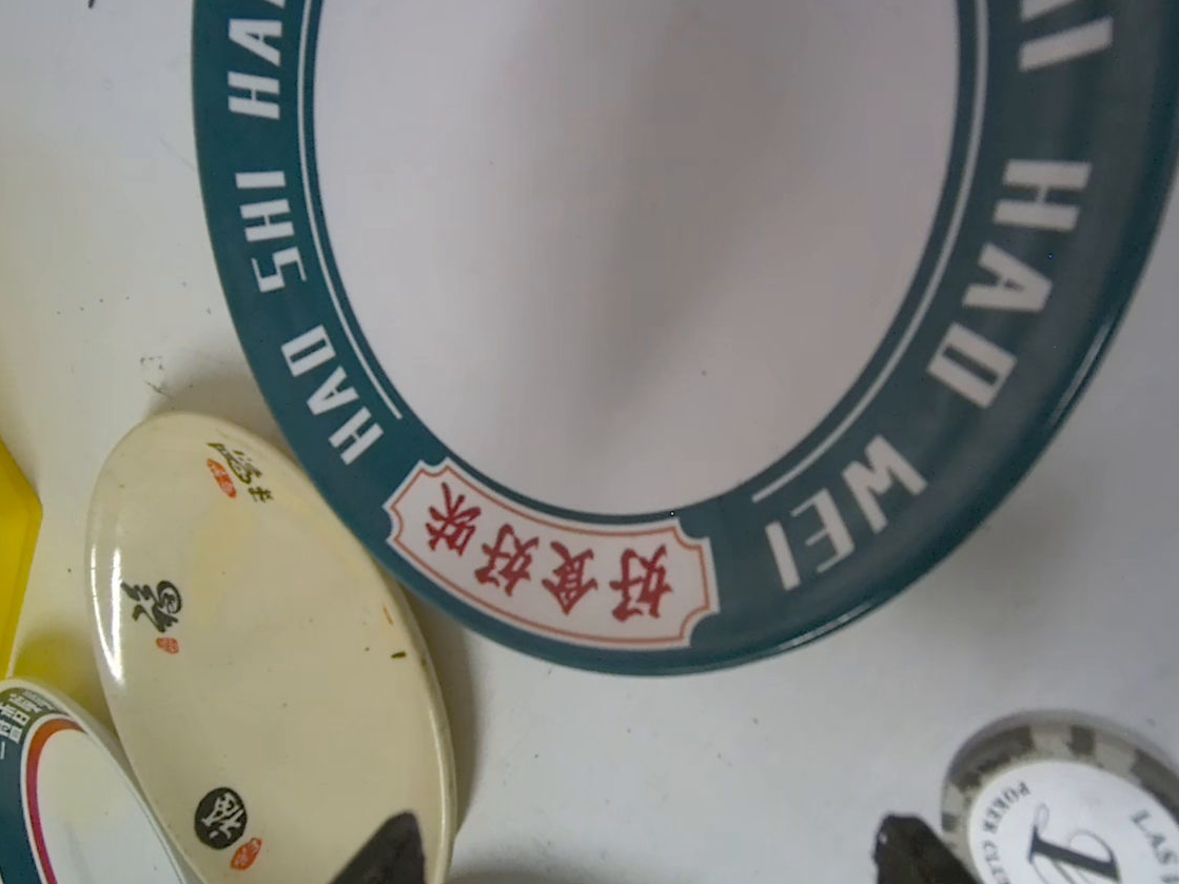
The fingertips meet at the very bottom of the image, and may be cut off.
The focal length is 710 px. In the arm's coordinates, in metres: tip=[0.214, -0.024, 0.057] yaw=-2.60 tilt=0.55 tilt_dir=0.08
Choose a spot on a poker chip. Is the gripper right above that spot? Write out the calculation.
Poker chip: at (1082, 844)
Going straight down, the gripper lands at: (763, 668)
Gap right in the image ~ 0.055 m
Gap up in the image ~ -0.015 m
Image right, in the arm's axes = (cos(yaw), sin(yaw)) = (cos(-2.60), sin(-2.60)) = (-0.857, -0.516)
Image up, in the arm's axes = (-sin(yaw), cos(yaw)) = (0.516, -0.857)
Move = gap right * image right + gap up * image up = 0.055 * (-0.857, -0.516) + (-0.015) * (0.516, -0.857) = (-0.055, -0.016) m
Goal = tip + move = (0.214, -0.024) + (-0.055, -0.016) = (0.159, -0.040) m
Length of the move = sqrt((-0.055)**2 + (-0.016)**2) = 0.057 m
Lined up (within 0.02 m)? 0.057 >= 0.02, so no
